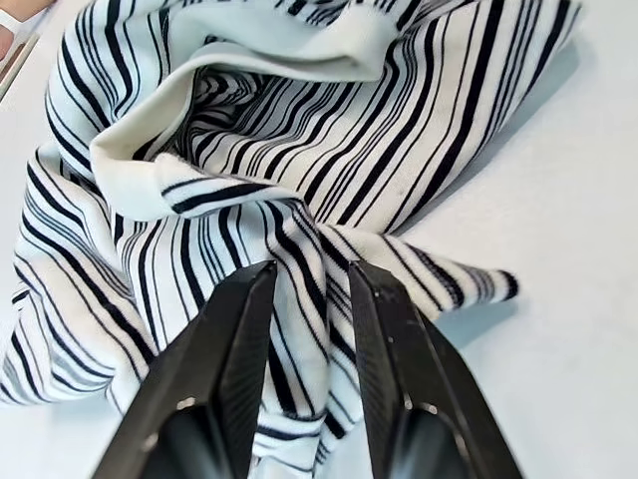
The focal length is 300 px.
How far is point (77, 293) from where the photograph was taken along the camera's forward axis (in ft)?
0.484

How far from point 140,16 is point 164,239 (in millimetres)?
105

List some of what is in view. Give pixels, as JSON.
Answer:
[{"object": "plain white neckband", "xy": [329, 50]}]

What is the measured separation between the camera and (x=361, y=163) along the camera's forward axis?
0.142m

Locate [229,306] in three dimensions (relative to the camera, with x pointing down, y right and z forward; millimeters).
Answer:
(12, -21, 70)

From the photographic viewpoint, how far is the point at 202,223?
12.1 centimetres

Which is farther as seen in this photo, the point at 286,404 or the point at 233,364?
the point at 286,404

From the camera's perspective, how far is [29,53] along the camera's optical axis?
18.28 inches

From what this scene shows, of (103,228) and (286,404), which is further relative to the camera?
(103,228)

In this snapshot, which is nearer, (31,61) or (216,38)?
(216,38)

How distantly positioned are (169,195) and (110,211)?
66 mm

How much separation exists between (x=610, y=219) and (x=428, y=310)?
7.6 cm

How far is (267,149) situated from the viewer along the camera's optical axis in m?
0.157

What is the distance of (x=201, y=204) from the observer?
10.9cm

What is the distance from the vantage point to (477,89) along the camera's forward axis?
0.433 feet

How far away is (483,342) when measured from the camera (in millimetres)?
110

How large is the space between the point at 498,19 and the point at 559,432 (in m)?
0.160

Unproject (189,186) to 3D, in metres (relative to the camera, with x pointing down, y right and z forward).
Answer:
(-0.025, -0.047, 0.107)
